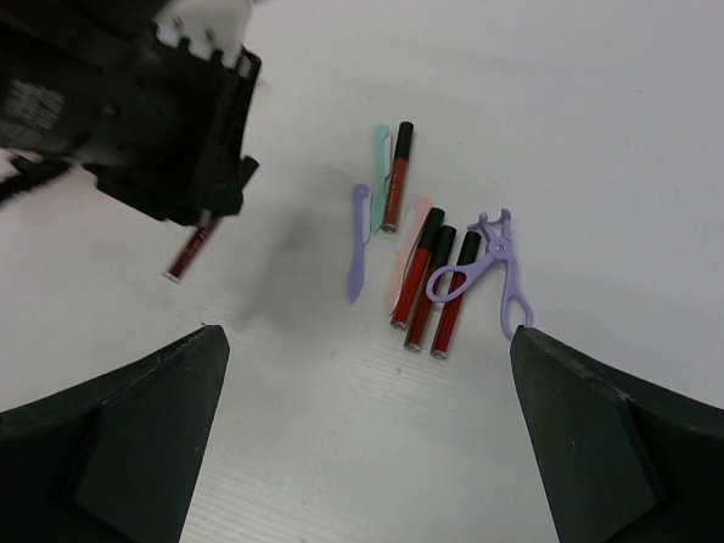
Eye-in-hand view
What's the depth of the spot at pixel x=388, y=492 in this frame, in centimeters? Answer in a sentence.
The depth of the spot at pixel x=388, y=492 is 32.9 cm.
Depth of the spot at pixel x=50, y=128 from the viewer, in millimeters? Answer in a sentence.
The estimated depth of the spot at pixel x=50, y=128 from the camera is 168 mm.
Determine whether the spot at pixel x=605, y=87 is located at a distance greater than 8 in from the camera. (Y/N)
Y.
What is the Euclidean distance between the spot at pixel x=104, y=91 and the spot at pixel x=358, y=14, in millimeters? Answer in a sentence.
A straight line from the spot at pixel x=104, y=91 to the spot at pixel x=358, y=14 would be 374 mm long.
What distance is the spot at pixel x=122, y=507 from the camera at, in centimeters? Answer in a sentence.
The spot at pixel x=122, y=507 is at a depth of 8.9 cm.
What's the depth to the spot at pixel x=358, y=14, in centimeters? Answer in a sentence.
The estimated depth of the spot at pixel x=358, y=14 from the camera is 48.4 cm.
